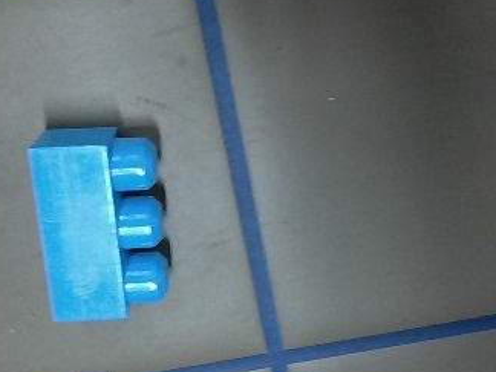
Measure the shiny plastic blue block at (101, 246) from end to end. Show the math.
Physical size ≈ 9.8 cm
Edge pixels: (90, 128), (108, 319)
Size in pixels = √((108 − 90)² + (319 − 128)²) = 192 px
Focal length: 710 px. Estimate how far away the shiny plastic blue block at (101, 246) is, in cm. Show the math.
Depth = focal length × physical size ÷ size in pixels = 710 × 9.8 ÷ 192 = 36.2 cm
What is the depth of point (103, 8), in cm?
34.8
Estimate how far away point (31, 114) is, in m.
0.36
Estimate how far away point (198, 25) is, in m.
0.35
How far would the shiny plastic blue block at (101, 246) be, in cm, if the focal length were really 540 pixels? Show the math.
Depth = focal length × physical size ÷ size in pixels = 540 × 9.8 ÷ 192 = 27.6 cm
